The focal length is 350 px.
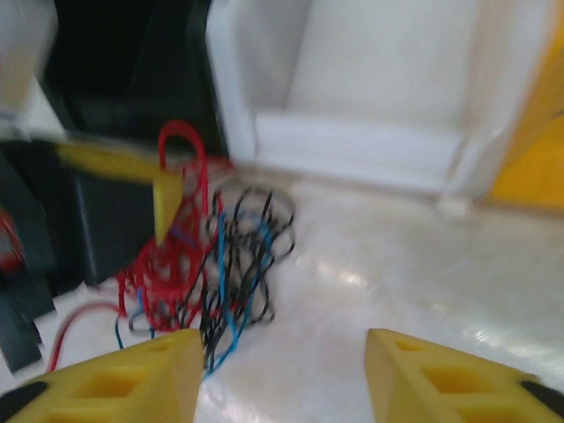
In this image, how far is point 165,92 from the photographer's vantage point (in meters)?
0.241

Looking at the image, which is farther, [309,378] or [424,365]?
[309,378]

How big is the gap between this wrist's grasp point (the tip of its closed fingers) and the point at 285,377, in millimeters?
105

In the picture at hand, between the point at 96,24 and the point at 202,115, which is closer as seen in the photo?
the point at 202,115

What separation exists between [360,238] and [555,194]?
0.281 feet

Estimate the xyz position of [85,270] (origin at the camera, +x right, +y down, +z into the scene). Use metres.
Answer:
(-0.090, 0.025, 0.157)

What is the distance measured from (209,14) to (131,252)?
0.369 feet

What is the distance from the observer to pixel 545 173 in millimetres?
131

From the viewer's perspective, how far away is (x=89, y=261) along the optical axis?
153mm

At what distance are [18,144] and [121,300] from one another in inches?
3.80

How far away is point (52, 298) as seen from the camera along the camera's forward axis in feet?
0.412

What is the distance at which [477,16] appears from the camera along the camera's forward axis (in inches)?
7.32

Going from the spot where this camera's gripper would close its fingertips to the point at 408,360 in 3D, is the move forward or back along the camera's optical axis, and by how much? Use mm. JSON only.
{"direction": "back", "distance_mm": 22}

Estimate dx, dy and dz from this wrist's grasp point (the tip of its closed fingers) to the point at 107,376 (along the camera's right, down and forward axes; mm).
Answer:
(-37, -2, -23)

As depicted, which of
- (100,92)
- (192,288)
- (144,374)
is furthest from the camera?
(100,92)

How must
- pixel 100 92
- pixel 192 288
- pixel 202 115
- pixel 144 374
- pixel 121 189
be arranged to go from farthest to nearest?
1. pixel 100 92
2. pixel 192 288
3. pixel 202 115
4. pixel 121 189
5. pixel 144 374

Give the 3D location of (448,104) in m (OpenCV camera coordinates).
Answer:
(0.088, -0.059, 0.182)

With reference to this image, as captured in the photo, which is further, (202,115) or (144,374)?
(202,115)

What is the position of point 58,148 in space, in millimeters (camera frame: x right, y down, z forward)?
(-103, -31, 159)

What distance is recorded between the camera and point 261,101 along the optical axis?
7.20 inches

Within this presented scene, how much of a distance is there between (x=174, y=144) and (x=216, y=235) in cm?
6.0

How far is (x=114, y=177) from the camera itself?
15.1cm

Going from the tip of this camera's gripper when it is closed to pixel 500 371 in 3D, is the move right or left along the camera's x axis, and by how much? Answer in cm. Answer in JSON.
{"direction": "right", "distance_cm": 4.2}

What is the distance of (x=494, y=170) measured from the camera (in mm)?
136

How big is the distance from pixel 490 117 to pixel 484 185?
0.098 ft

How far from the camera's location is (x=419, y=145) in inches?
5.73
